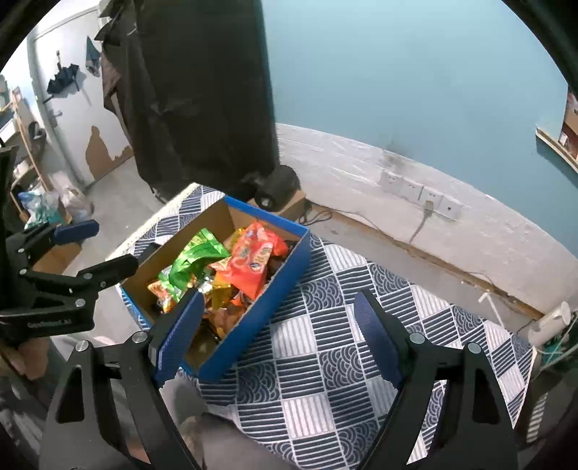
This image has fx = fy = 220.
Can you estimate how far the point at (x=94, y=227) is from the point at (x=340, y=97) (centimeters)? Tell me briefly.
~79.9 centimeters

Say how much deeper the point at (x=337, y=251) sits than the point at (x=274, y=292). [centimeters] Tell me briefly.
About 12.5 centimeters.

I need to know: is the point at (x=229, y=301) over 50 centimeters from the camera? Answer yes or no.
no

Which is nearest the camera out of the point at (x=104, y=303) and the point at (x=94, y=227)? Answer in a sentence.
Pretty sure it's the point at (x=94, y=227).

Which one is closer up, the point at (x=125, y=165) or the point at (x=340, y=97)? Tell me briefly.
Should be the point at (x=340, y=97).

